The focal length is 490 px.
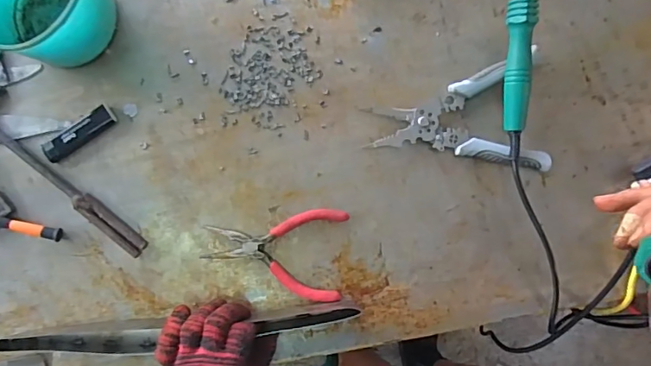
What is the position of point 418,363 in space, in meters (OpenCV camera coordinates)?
(0.225, 0.440, 1.168)

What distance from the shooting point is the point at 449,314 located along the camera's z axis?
0.523m

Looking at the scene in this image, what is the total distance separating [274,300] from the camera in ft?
1.689

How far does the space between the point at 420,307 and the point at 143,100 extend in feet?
1.215

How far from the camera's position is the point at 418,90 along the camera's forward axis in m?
0.531

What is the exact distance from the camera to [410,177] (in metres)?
0.529

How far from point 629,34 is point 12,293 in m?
0.715

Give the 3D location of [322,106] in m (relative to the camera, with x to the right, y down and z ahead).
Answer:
(-0.004, -0.081, 0.532)

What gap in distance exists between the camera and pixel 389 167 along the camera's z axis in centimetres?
52.7

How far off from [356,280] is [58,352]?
320 mm

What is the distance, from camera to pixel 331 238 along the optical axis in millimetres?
522

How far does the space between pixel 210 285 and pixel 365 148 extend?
0.723ft

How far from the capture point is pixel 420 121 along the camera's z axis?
0.525 m

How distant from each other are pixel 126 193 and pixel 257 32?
22.1 cm

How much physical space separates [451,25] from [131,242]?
412mm

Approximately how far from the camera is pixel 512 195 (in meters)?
0.536

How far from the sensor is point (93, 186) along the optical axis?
511 mm

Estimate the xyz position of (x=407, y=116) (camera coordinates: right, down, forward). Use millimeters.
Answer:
(86, -69, 525)
